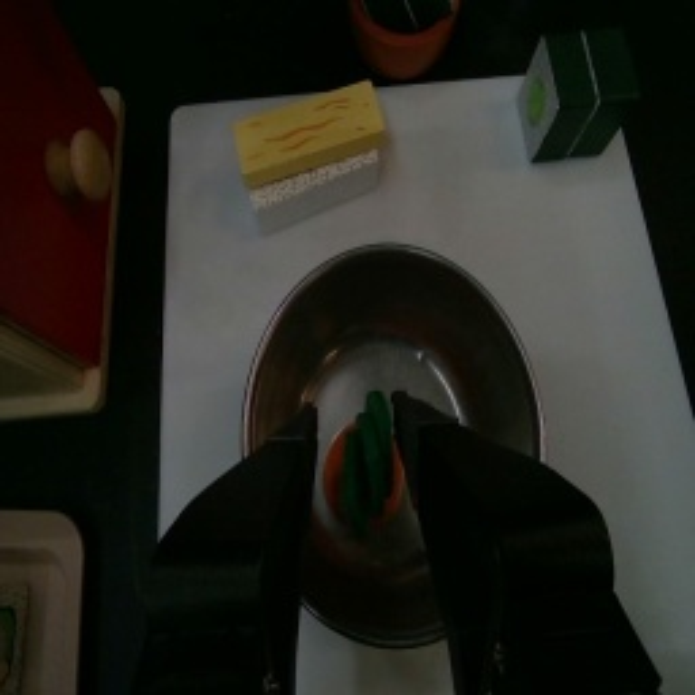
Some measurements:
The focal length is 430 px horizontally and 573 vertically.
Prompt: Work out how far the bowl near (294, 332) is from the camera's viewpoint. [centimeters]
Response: 19.5 centimeters

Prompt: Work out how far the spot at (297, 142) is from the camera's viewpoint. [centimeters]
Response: 22.5 centimeters

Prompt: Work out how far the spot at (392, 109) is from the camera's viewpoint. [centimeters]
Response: 25.9 centimeters

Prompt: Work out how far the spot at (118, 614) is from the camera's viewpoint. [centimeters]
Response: 20.3 centimeters

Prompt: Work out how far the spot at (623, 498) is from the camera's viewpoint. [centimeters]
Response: 21.3 centimeters

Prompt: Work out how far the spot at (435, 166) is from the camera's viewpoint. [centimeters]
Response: 25.1 centimeters

